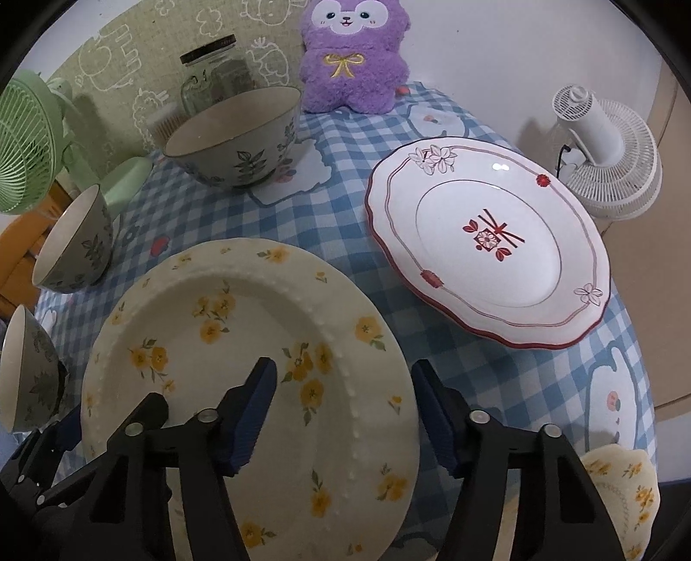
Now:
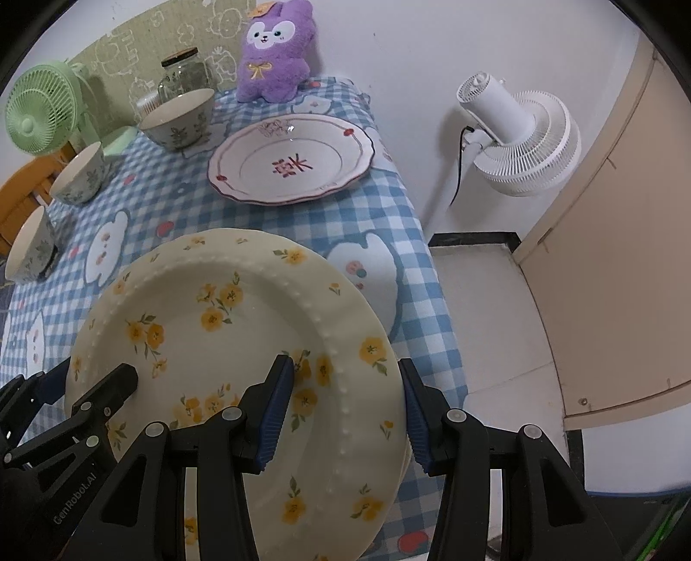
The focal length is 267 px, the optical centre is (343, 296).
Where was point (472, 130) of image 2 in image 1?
[568, 149]
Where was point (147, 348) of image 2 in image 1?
moved
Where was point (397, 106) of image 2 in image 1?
[479, 118]
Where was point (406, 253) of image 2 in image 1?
[633, 362]
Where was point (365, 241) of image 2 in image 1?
[610, 359]
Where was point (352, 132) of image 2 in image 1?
[548, 182]
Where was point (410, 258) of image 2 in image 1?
[636, 367]
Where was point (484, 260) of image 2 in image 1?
hidden
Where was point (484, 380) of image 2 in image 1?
hidden
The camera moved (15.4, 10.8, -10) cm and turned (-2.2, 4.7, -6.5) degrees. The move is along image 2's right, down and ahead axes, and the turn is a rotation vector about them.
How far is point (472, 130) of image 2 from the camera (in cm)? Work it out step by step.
In image 1: (568, 149)
Lens distortion: too large to triangulate
Depth by eye ~ 42.9 cm
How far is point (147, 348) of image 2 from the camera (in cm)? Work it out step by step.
In image 1: it moved, so can't triangulate
Depth by eye ~ 13.1 cm
